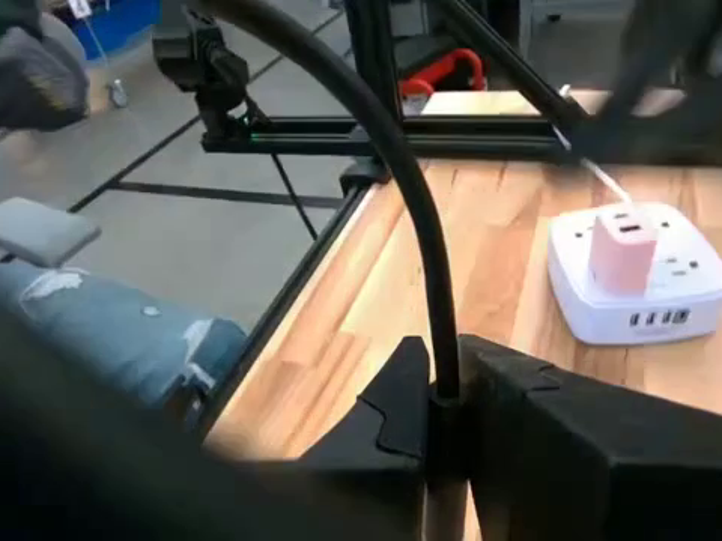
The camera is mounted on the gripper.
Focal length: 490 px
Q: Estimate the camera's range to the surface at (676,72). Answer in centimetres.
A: 17.9 cm.
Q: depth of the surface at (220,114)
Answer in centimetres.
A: 65.2 cm.
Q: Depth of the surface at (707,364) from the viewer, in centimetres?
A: 30.2 cm.
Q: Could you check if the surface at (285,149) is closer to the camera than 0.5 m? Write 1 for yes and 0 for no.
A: 0
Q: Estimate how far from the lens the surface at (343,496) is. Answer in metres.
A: 0.035 m.
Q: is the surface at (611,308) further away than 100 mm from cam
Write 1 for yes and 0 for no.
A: 1
